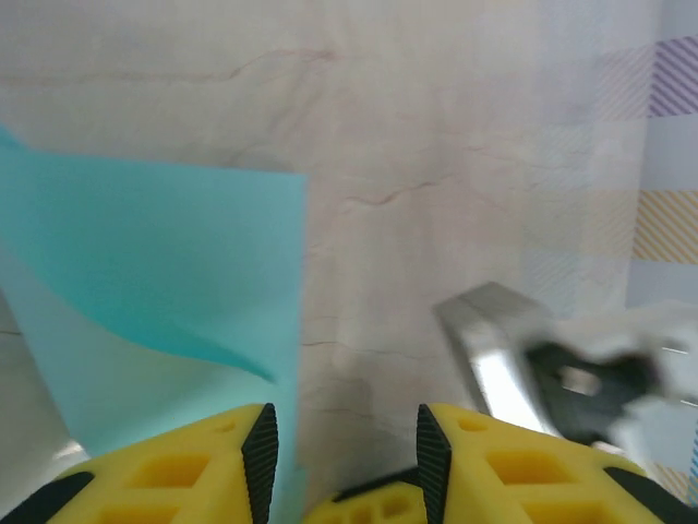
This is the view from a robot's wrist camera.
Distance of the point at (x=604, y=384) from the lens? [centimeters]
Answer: 10.0 cm
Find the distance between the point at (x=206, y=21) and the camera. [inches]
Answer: 4.1 in
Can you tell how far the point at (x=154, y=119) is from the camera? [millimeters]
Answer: 98 mm
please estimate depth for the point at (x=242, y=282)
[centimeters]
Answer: 12.0 cm
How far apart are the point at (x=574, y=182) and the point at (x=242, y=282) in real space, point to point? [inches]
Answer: 11.1 in
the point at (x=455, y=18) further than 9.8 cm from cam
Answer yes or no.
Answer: Yes
